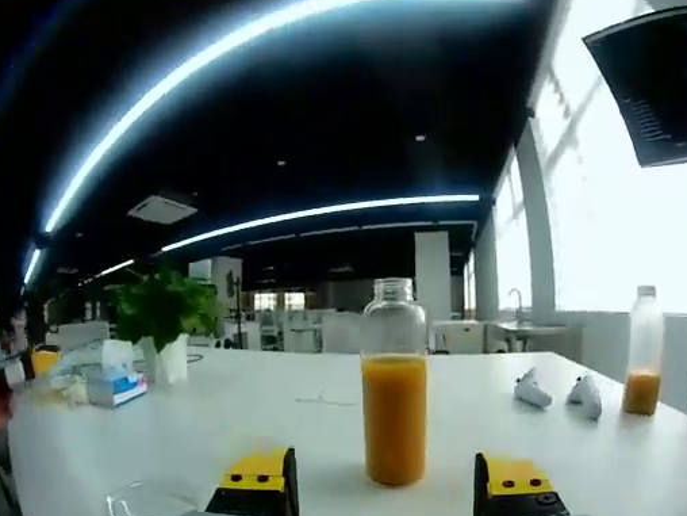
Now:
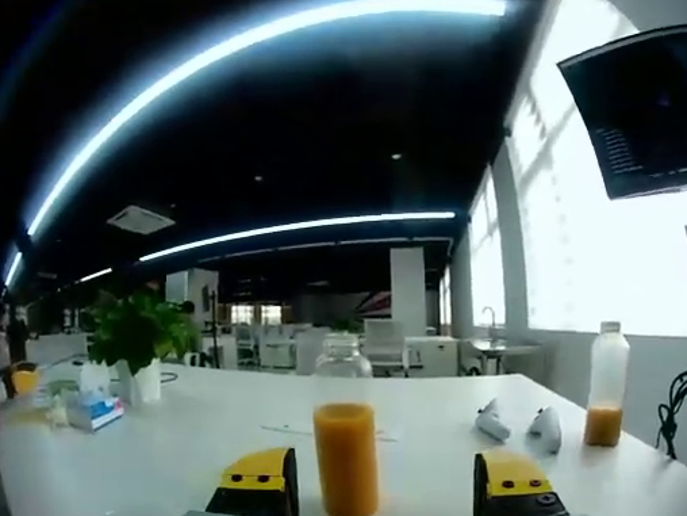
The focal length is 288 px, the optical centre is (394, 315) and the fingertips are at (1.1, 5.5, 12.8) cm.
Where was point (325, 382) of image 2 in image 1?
[375, 331]
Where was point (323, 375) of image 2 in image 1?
[374, 324]
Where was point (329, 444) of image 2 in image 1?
[379, 400]
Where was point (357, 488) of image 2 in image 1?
[405, 449]
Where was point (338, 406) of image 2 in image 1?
[389, 359]
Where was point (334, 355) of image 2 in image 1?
[387, 299]
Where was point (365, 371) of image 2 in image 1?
[419, 320]
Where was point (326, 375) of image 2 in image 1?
[377, 324]
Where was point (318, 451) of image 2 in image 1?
[366, 408]
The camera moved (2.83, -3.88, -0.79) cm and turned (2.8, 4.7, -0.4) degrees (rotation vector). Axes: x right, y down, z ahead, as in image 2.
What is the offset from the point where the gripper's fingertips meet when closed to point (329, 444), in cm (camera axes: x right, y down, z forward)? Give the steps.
Same point in image 1: (379, 400)
Lens distortion: too large to triangulate
Estimated depth ≈ 25.7 cm
Right of the camera ≈ -6.4 cm
Down from the camera ≈ 12.7 cm
Offset = (right, down, depth) − fingertips = (-6.4, 12.7, 25.7) − (1.1, 5.5, 12.8) = (-7.5, 7.2, 12.9) cm
Would closing now pinch that exact spot? no
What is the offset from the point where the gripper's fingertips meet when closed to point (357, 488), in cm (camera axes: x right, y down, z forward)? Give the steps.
Same point in image 1: (405, 449)
Lens distortion: too large to triangulate
Estimated depth ≈ 25.9 cm
Right of the camera ≈ -3.8 cm
Down from the camera ≈ 18.0 cm
Offset = (right, down, depth) − fingertips = (-3.8, 18.0, 25.9) − (1.1, 5.5, 12.8) = (-4.9, 12.5, 13.1) cm
Would closing now pinch that exact spot? no
